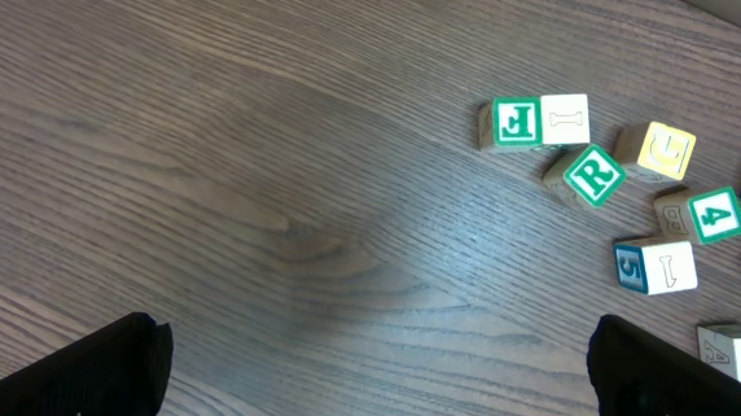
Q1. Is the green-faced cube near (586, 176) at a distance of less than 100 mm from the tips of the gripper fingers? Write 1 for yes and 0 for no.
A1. 0

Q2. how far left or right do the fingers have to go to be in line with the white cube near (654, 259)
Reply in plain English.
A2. Probably 176 mm to the right.

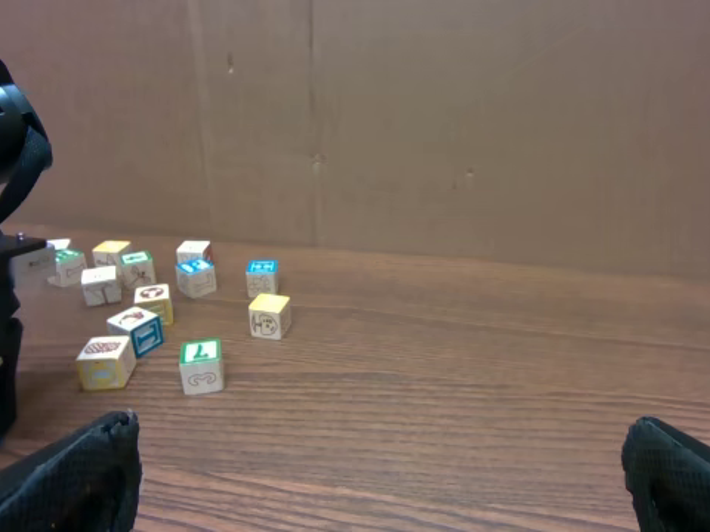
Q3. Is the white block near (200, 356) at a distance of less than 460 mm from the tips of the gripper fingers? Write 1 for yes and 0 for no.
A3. 1

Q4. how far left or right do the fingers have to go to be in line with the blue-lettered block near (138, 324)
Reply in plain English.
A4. Probably 221 mm to the left.

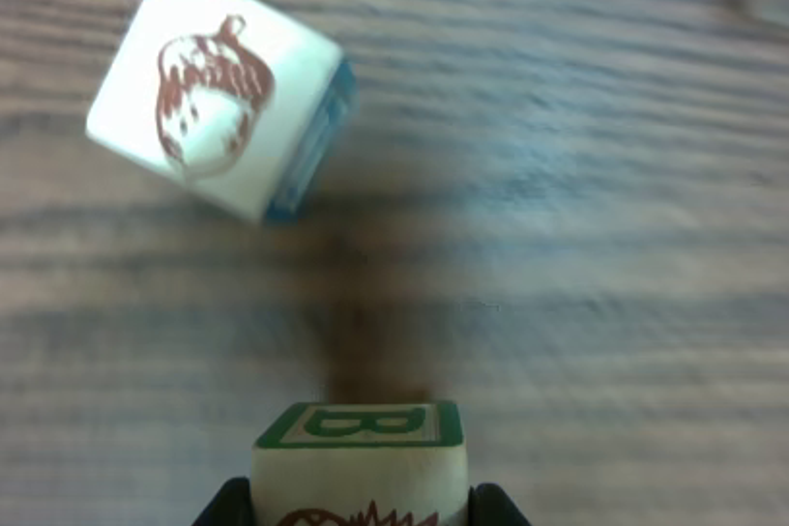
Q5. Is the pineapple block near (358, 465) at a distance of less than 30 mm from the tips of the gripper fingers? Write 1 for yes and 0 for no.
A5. 1

